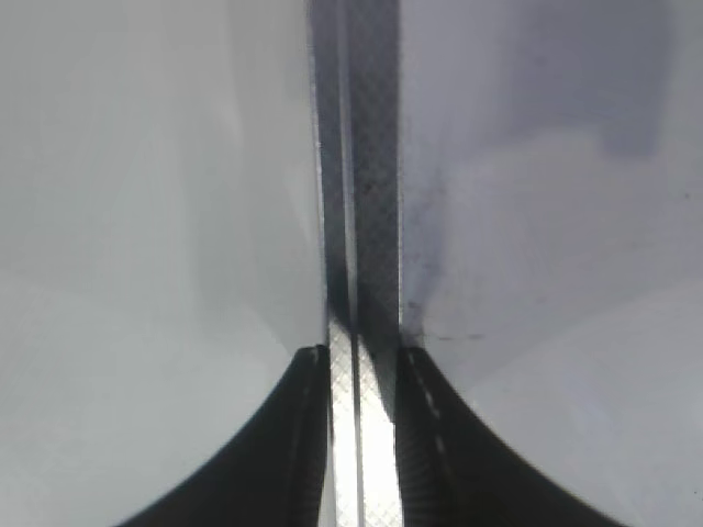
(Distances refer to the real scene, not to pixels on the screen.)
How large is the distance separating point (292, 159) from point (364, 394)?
5.5cm

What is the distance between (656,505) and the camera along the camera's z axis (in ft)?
0.45

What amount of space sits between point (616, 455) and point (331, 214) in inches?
3.58

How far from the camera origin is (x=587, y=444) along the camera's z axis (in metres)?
0.13

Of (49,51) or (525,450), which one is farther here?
(525,450)

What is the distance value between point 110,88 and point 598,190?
0.10 meters

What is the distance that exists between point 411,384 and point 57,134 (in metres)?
0.09

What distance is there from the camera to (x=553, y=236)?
4.45 inches

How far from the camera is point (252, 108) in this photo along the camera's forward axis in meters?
0.11

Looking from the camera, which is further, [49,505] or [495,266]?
[49,505]

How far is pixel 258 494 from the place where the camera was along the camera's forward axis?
67 millimetres

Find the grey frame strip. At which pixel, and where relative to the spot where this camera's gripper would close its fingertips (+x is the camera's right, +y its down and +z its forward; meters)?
(356, 220), offset (-0.001, -0.037, -0.010)

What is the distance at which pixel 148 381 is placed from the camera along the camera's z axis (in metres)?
0.13

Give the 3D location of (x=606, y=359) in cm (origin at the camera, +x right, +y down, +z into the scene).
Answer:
(5.7, 2.6, 12.3)

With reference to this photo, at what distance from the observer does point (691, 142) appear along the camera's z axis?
0.11 metres

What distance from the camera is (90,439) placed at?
0.13 metres

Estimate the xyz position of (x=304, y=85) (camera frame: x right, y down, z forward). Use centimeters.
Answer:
(-0.9, -3.1, 10.3)

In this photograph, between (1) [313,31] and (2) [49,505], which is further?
(2) [49,505]
